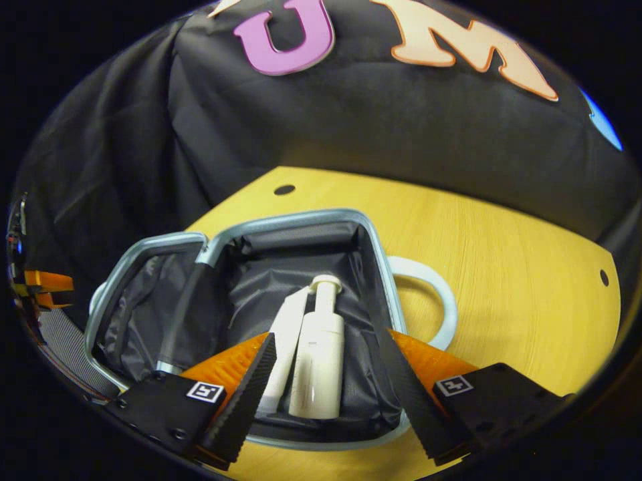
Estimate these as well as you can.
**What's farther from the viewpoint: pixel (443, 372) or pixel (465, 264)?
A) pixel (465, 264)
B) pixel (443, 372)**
A

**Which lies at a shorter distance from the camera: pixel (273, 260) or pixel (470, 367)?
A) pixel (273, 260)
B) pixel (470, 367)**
B

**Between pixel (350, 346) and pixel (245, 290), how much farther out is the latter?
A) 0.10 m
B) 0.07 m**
B

